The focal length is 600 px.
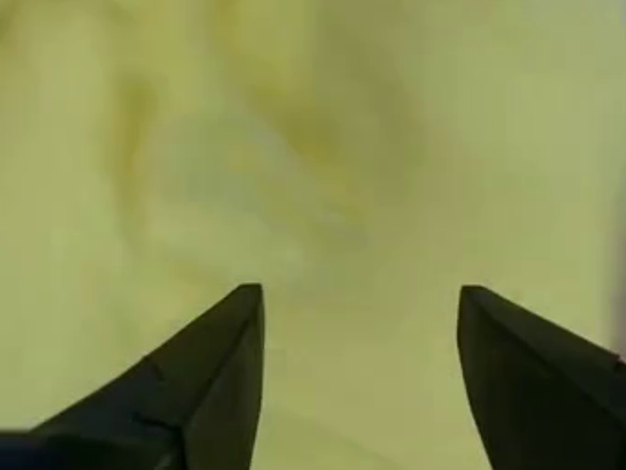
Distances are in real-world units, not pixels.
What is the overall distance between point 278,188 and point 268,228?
0.051 ft

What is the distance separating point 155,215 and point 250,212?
0.034 metres

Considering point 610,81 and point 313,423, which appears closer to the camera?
point 313,423

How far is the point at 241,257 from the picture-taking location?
21.2 cm

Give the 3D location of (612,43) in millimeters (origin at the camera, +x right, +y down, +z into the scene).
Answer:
(139, -89, 269)

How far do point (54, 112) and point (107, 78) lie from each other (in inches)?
0.89

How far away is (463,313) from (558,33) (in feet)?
0.687

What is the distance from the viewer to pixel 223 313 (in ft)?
0.306

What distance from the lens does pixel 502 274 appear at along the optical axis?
0.765 feet

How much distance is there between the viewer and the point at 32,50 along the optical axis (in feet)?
0.688

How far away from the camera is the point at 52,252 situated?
199 mm

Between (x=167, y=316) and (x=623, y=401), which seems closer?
(x=623, y=401)

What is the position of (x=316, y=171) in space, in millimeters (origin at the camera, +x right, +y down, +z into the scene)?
(1, -24, 224)

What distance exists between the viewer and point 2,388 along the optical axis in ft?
0.616

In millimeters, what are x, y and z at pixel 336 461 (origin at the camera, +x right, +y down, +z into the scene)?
(8, 78, 206)

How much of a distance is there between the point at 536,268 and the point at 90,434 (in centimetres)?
21.0

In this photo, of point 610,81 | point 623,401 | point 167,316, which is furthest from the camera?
point 610,81

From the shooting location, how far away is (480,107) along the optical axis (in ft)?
0.807

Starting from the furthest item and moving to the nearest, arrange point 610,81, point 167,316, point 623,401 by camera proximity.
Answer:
1. point 610,81
2. point 167,316
3. point 623,401

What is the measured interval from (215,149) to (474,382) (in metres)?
0.146

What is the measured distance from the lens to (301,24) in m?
0.236

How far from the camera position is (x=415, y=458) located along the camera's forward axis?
212 mm

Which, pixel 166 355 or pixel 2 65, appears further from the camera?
pixel 2 65
